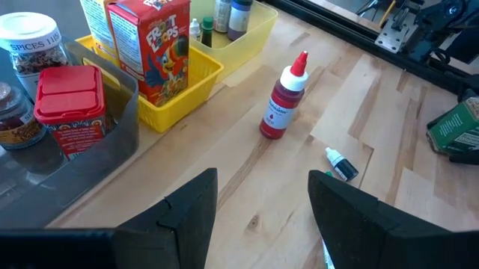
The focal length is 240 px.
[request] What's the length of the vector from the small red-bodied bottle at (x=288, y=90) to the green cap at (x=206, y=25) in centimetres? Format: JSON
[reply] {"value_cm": 18.0}
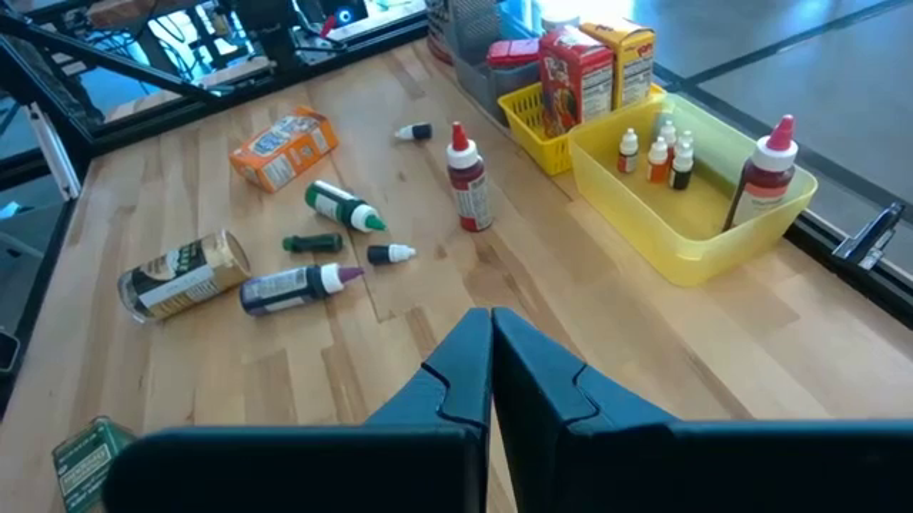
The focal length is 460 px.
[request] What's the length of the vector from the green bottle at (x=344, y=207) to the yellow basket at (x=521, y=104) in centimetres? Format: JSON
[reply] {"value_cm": 23.8}
